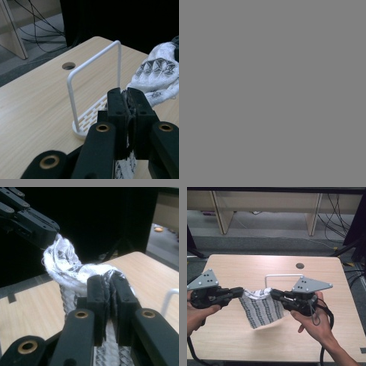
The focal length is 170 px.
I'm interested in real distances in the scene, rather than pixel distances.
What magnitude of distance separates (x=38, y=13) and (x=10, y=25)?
0.973 feet

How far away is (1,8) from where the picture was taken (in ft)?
4.86

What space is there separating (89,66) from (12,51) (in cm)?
161.7

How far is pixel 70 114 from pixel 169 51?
35.1 cm

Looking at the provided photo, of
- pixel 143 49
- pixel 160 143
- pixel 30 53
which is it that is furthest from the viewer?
pixel 30 53

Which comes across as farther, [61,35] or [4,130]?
[61,35]

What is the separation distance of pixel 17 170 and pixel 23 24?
63.01 inches

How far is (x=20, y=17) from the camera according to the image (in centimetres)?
162.3

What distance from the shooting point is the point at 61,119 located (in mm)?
448

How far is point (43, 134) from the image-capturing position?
419 mm

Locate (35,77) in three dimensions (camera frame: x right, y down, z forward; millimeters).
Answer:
(-181, -40, 586)

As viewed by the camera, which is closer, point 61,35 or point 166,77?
point 166,77

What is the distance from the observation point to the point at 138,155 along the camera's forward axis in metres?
0.08

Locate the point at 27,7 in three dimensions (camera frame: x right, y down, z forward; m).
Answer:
(-0.569, -0.769, 1.616)

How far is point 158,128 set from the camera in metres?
0.07

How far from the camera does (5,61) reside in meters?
1.84

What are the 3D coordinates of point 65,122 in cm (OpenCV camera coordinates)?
(-6.0, 8.6, 43.9)

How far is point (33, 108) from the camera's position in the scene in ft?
1.59

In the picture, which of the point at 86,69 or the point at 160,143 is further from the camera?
the point at 86,69

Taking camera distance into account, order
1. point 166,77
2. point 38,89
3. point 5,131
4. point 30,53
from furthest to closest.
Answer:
point 30,53
point 38,89
point 5,131
point 166,77

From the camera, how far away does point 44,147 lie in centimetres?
39.4

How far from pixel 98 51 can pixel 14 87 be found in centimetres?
33.9

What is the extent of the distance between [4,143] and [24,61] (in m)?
1.55
